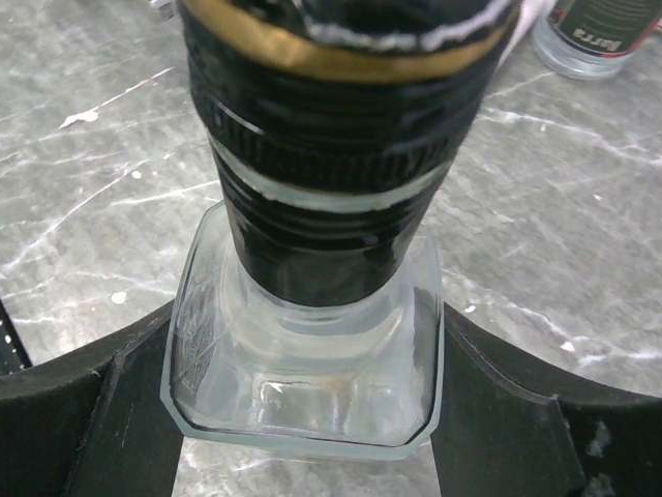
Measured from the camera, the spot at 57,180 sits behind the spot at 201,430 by 10.7 in.
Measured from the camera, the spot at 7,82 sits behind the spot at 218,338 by 12.0 in.
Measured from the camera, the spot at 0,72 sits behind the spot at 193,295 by 11.8 in.
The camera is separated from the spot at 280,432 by 3.8 in.
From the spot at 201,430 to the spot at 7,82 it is 17.9 in.
